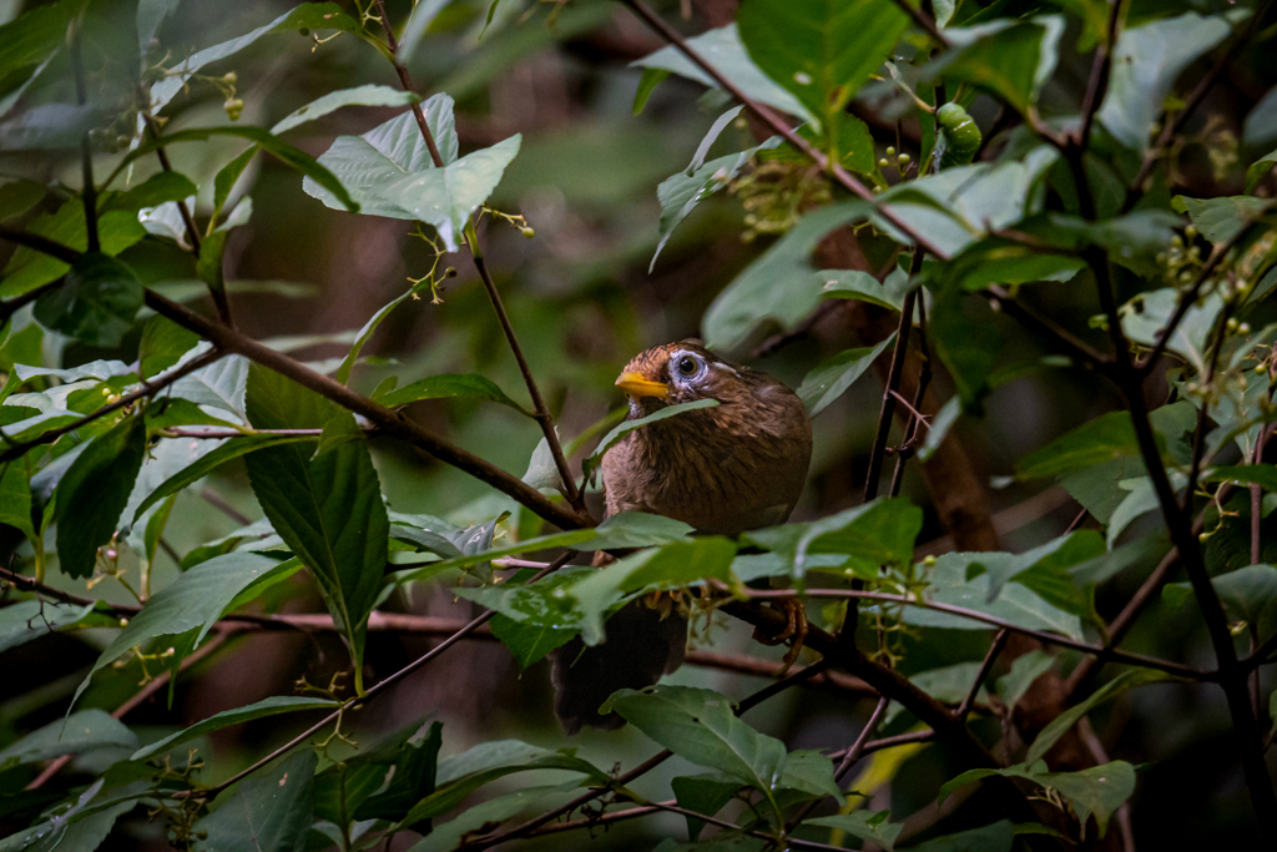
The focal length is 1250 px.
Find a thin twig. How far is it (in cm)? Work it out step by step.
Location: (982, 620)
Opposite edges: (737, 593), (1216, 674)
Apparent size = sqrt((1216 - 737)^2 + (674 - 593)^2) = 486 px
Real size ≈ 17.2 cm
Depth = focal length * real size / apparent size = 1250 * 17.2 / 486 = 44.2 cm
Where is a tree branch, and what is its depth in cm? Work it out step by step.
Location: (368, 409)
Opposite edges: (146, 295), (590, 524)
Apparent size = sqrt((590 - 146)^2 + (524 - 295)^2) = 500 px
Real size ≈ 18.5 cm
Depth = focal length * real size / apparent size = 1250 * 18.5 / 500 = 46.2 cm
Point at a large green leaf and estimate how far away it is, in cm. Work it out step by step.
Location: (322, 502)
Opposite edges: (256, 364), (361, 663)
Apparent size = sqrt((361 - 256)^2 + (663 - 364)^2) = 317 px
Real size ≈ 12.0 cm
Depth = focal length * real size / apparent size = 1250 * 12.0 / 317 = 47.3 cm
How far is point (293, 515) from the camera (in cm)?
47.5
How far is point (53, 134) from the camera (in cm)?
39.4
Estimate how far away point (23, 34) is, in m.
0.430
